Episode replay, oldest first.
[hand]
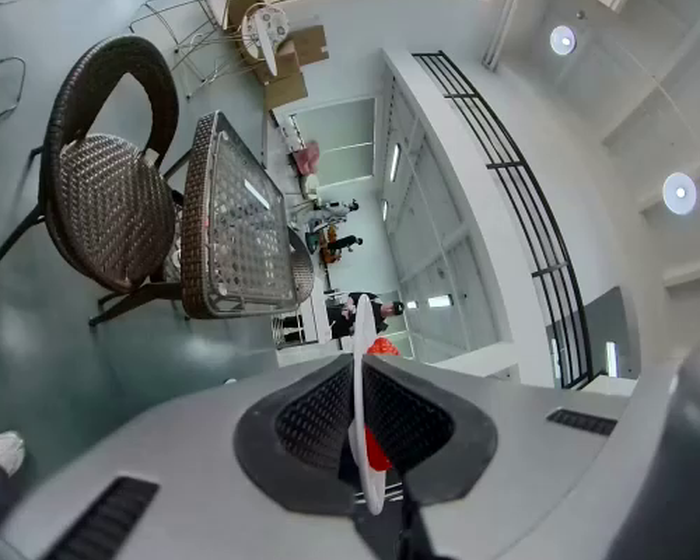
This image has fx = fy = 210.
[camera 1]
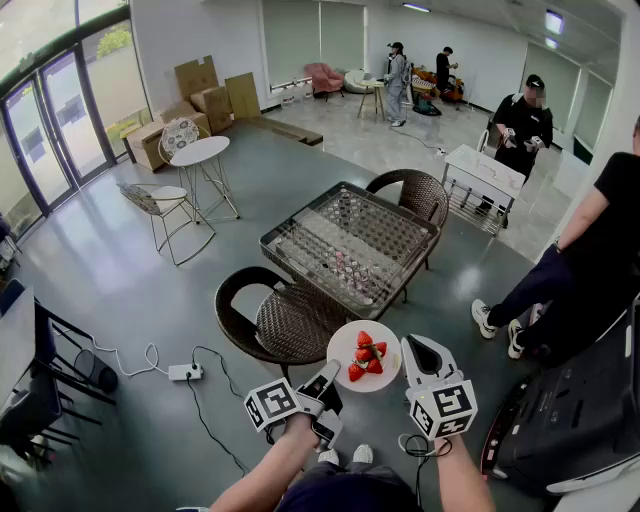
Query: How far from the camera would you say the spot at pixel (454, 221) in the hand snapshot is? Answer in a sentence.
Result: Its depth is about 279 cm.
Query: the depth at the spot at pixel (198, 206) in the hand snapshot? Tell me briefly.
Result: 39 cm from the camera.
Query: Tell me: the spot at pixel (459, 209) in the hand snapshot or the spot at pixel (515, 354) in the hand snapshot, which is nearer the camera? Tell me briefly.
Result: The spot at pixel (515, 354) in the hand snapshot.
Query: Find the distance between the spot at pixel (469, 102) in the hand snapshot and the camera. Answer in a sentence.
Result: That's 227 cm.
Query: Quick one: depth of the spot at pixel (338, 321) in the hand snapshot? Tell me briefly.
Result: Depth: 244 cm.
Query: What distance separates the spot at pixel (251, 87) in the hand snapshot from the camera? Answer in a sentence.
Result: That's 205 cm.
